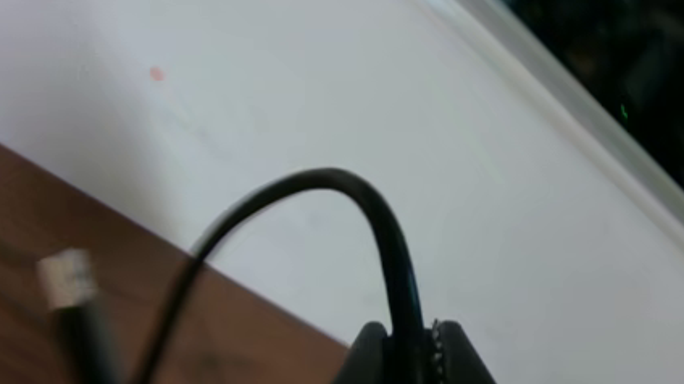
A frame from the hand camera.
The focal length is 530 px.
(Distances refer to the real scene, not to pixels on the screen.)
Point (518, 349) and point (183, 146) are 41.2 cm apart.
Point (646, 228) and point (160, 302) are 44.4 cm apart.
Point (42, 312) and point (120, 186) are 12.0 cm apart.
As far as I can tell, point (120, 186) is 50.8 cm from the camera.
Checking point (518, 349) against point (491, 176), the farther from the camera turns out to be point (518, 349).
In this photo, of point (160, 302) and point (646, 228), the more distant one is point (160, 302).
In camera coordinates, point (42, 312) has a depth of 44.9 cm.
